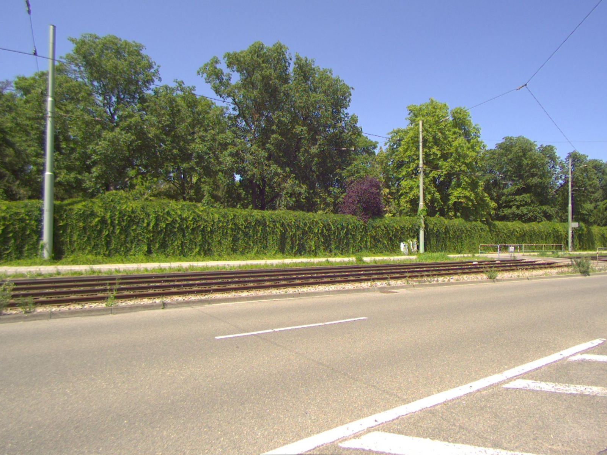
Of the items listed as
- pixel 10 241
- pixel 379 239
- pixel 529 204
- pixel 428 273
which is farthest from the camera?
pixel 529 204

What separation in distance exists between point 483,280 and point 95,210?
1721cm

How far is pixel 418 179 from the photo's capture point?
30.4 m

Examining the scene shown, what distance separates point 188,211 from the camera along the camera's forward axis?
20.4 m

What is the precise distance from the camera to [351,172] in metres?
31.9

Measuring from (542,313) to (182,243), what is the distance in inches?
677

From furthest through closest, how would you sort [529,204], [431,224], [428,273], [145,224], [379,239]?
[529,204] → [431,224] → [379,239] → [145,224] → [428,273]

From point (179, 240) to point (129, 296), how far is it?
11.4 m

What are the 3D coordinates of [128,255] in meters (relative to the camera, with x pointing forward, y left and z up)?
(18.39, 8.63, -1.33)

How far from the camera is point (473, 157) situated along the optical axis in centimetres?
3555

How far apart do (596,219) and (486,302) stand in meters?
58.3

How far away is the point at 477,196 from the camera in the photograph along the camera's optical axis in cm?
3561

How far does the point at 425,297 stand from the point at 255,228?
14.8 m

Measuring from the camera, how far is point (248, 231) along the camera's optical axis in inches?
881

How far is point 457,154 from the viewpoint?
115ft

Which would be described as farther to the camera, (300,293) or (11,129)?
(11,129)

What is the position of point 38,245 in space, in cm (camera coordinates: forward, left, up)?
(1667, 1184, -79)

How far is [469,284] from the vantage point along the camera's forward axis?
11.6 meters

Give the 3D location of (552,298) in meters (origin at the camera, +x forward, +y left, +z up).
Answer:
(8.88, -5.92, -1.63)

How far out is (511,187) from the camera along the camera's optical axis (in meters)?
48.2

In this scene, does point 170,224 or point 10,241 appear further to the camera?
point 170,224

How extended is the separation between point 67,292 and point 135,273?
3.78 meters

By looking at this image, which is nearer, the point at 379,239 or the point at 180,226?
the point at 180,226
